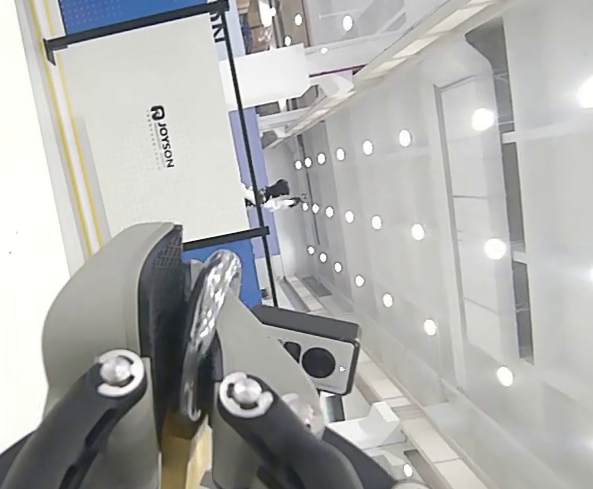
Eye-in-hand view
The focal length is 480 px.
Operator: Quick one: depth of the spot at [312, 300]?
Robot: The spot at [312, 300] sits about 33.8 feet away.
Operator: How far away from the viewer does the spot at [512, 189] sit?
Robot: Looks like 27.9 feet.
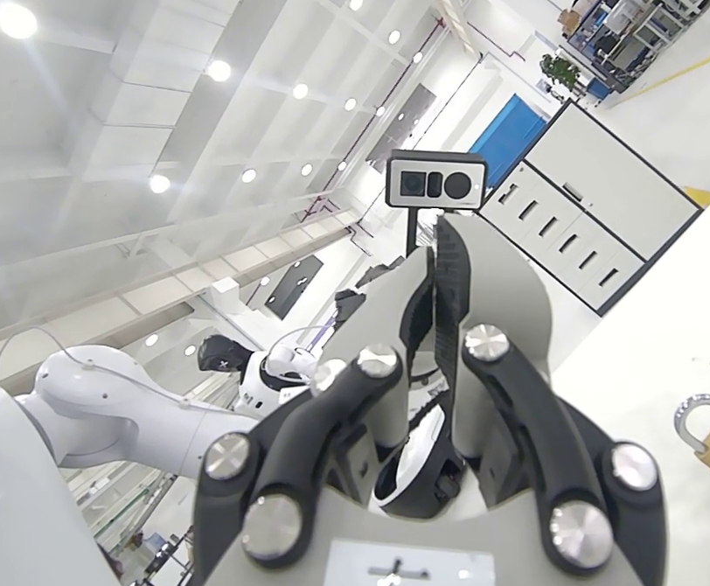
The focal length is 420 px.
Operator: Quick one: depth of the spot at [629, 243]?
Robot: The spot at [629, 243] sits about 6.4 feet away.
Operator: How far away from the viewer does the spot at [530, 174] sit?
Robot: Looks like 6.7 feet.
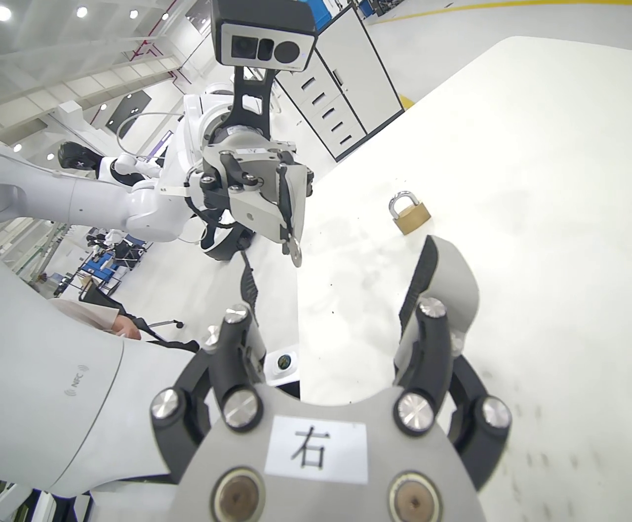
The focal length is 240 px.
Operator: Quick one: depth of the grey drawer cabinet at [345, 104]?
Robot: The grey drawer cabinet at [345, 104] sits about 6.5 feet away.
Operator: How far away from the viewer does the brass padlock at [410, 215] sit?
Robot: Looks like 1.0 feet.
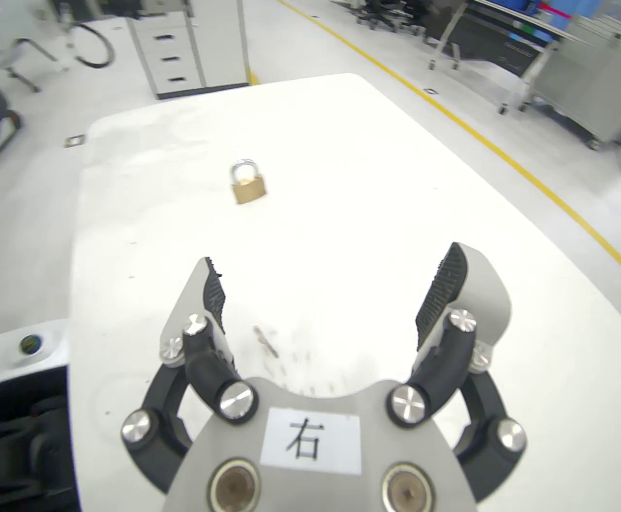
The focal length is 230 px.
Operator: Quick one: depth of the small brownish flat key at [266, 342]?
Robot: The small brownish flat key at [266, 342] sits about 0.7 feet away.
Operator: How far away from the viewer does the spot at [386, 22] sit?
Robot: Looks like 11.1 feet.
